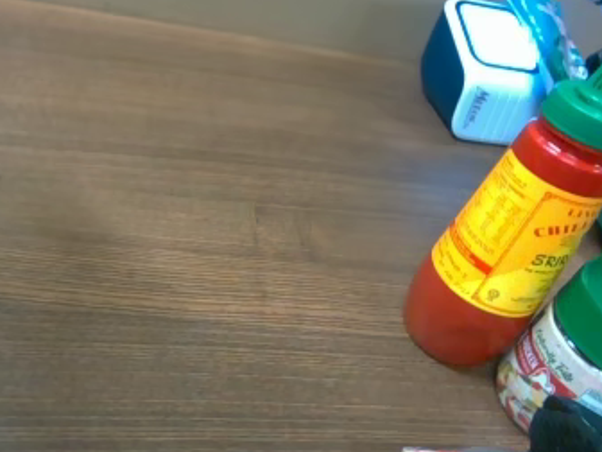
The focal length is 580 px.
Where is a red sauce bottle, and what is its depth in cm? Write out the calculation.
Pixel: (491, 268)
Edges: (499, 163), (590, 226)
Size in the image = sqrt((590 - 499)^2 + (226 - 163)^2) = 111 px
Actual size ≈ 4.8 cm
Distance from the camera = focal length * actual size / size in the image = 580 * 4.8 / 111 = 25.1 cm
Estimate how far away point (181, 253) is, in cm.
34.6
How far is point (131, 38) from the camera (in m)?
0.546
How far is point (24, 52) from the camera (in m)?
0.488
